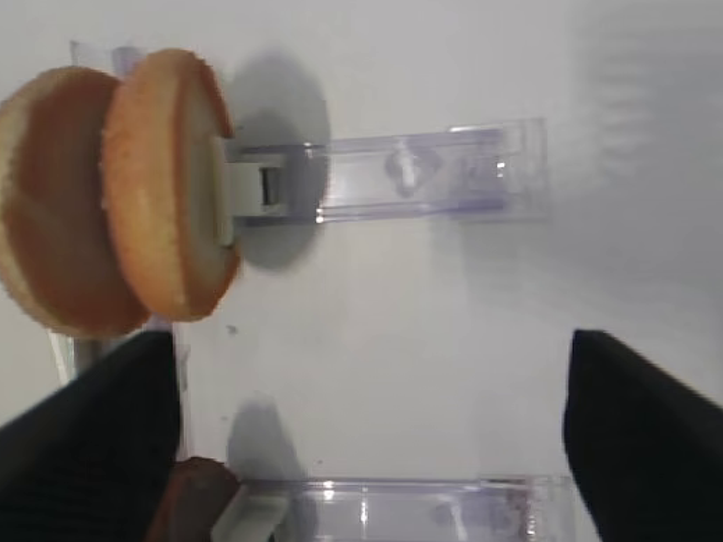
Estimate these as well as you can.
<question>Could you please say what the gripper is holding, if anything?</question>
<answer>Nothing, as far as can be seen</answer>
<question>Please determine whether the spot @ <173, 183> is closer to the camera than point <201, 55>. Reply YES or NO.</question>
<answer>YES.</answer>
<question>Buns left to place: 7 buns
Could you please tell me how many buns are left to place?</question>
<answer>7 buns</answer>
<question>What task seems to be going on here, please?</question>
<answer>The gripper seems to be getting ready to pick up bun-like pieces from clear plastic holders.</answer>
<question>Checking: how far is point <255, 121> from my camera right now?</question>
<answer>281 mm.</answer>
<question>Point <304, 103> and the spot @ <173, 183>: distance?</question>
<answer>97 mm.</answer>
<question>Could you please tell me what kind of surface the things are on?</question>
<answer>A plain white surface</answer>
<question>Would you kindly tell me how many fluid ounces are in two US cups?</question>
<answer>There are 16 US fluid ounces in two US cups.</answer>
